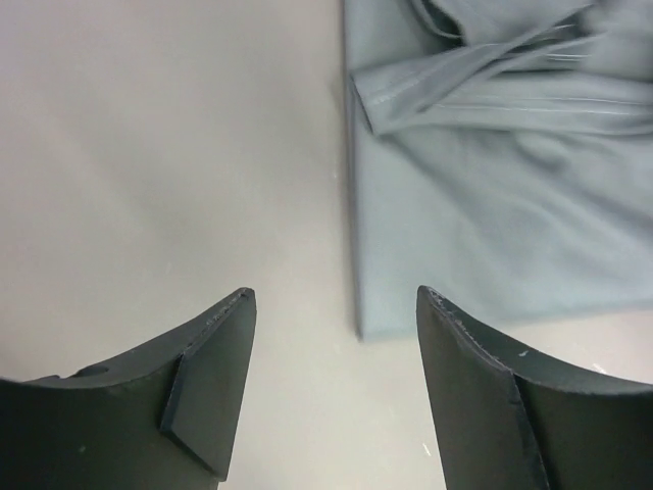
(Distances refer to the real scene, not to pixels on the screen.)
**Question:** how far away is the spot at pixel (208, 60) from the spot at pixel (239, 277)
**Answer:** about 12.3 centimetres

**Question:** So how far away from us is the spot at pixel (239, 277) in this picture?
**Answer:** about 24.3 centimetres

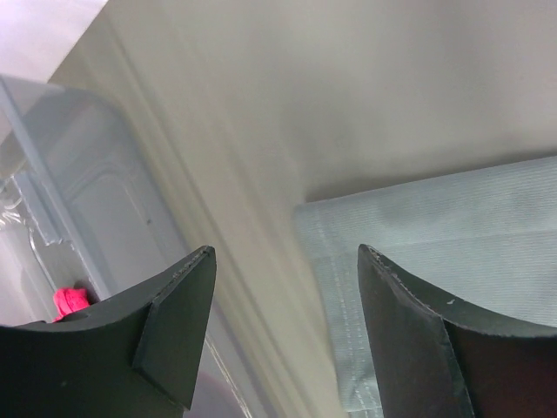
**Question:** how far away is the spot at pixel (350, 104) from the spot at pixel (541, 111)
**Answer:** about 7.9 centimetres

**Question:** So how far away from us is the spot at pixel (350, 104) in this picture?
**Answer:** about 16.8 centimetres

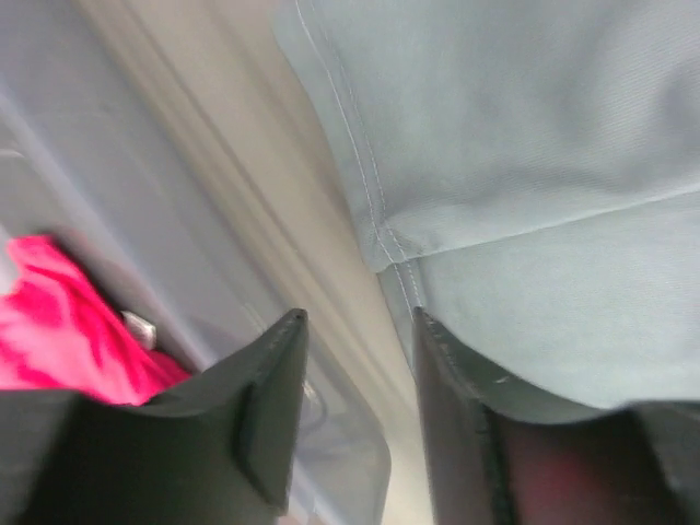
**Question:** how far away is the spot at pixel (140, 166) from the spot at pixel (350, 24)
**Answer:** about 15.8 centimetres

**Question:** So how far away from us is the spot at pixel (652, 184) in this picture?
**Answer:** about 16.1 centimetres

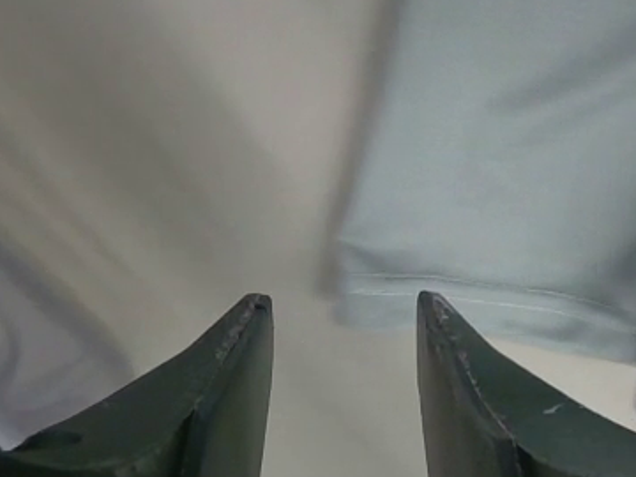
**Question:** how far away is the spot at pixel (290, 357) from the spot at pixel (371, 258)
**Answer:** about 5.5 centimetres

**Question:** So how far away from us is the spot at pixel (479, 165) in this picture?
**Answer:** about 21.9 centimetres

